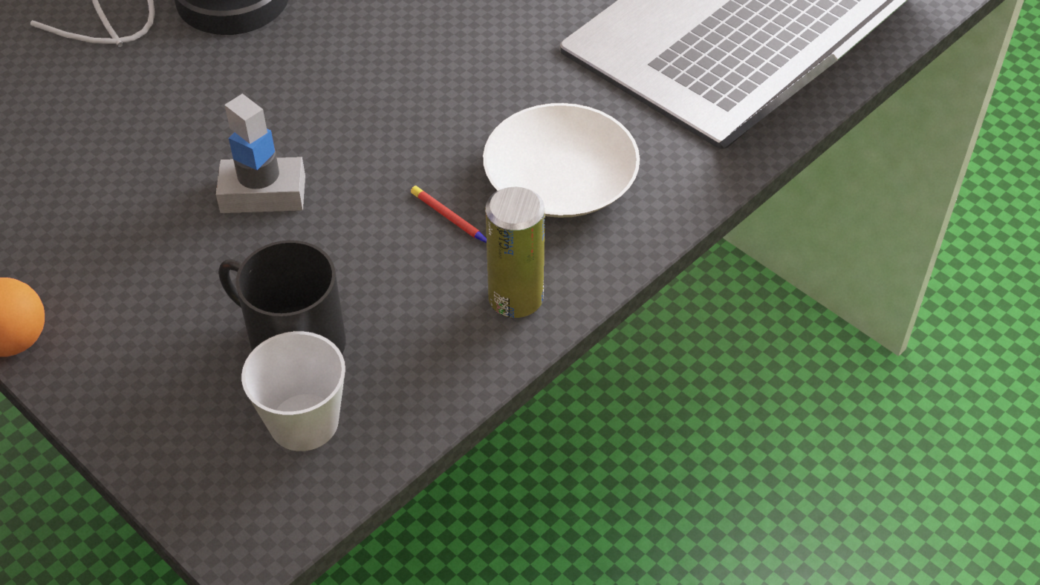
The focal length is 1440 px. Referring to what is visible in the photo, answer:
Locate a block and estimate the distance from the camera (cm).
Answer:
(246, 119), 137.6 cm

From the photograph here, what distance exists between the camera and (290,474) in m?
1.26

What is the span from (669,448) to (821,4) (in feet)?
2.52

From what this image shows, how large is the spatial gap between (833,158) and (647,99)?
64.5 cm

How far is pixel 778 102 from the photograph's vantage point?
1411 mm

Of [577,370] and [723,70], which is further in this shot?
[577,370]

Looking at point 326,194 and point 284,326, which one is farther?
point 326,194

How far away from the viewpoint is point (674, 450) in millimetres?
2154

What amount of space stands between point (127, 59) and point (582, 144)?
525 millimetres

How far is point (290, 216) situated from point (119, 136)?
0.23 metres

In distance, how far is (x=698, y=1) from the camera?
1653mm

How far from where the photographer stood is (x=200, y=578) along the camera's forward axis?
1.20 meters

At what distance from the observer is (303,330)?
1.28 meters

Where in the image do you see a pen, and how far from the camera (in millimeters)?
(448, 214), 1450 millimeters

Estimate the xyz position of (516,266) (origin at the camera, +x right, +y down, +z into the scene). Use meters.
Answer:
(-0.003, -0.024, 1.311)

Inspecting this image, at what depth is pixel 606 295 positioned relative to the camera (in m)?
1.39

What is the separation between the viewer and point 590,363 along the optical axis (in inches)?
88.89

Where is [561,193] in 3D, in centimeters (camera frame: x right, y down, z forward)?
(4.2, -10.1, 147.4)
